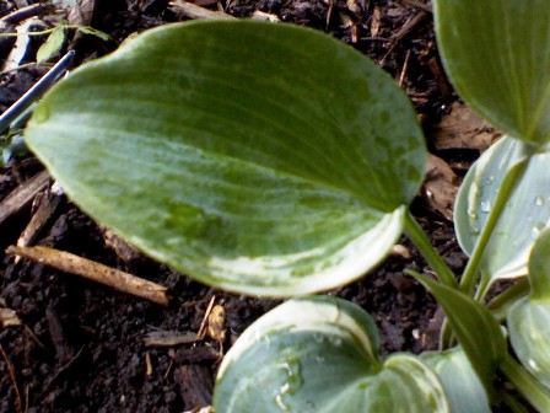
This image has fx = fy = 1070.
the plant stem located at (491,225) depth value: 11.8 in
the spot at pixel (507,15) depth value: 10.6 in
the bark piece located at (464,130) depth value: 15.9 in
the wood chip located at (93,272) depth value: 15.0 in
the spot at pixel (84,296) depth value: 15.0 in
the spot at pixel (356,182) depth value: 10.7 in
